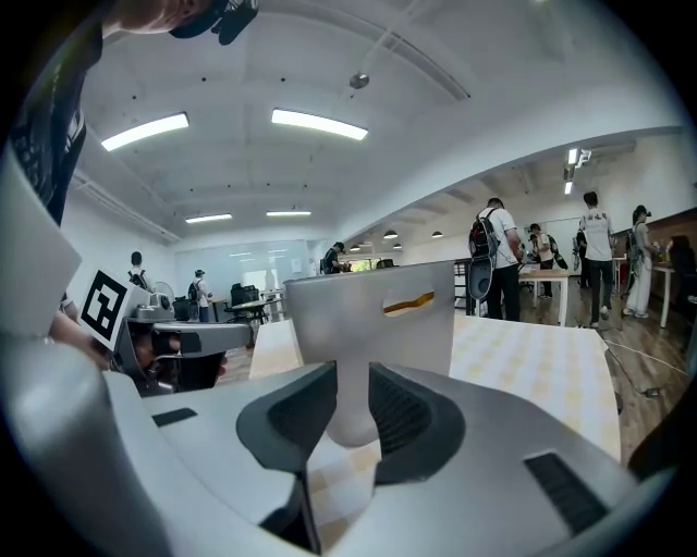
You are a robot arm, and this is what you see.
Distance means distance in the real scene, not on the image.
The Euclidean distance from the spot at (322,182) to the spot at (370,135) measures 2.3 metres.
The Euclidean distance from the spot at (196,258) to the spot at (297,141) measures 5.5 metres.
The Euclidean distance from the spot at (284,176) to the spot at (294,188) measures 0.7 metres.
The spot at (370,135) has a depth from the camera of 3.0 metres.
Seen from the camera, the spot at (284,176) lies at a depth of 4.2 metres.
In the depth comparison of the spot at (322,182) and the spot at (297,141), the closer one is the spot at (297,141).
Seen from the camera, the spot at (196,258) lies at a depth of 4.9 metres.
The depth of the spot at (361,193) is 4.7 metres.
